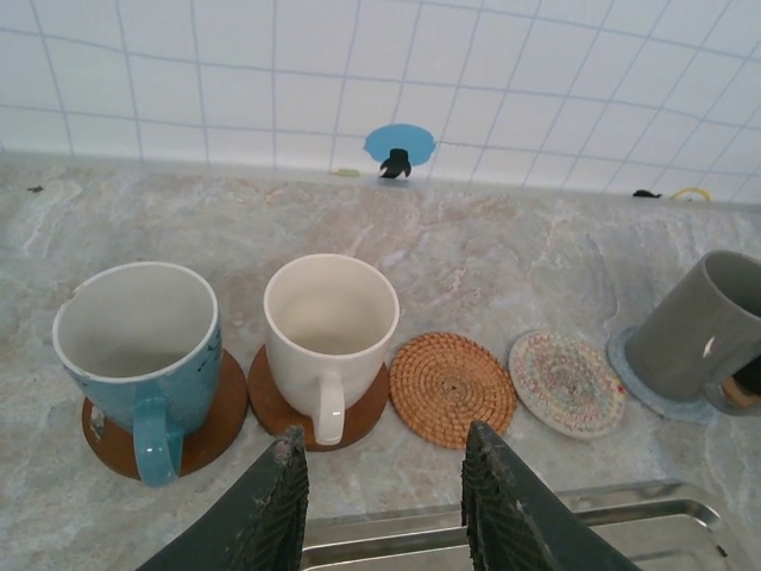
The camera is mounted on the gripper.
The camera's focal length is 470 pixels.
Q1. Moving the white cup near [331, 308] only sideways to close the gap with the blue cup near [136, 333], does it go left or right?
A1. left

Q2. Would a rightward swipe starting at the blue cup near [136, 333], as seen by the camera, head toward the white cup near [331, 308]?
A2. yes

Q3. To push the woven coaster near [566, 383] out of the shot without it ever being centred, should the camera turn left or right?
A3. left

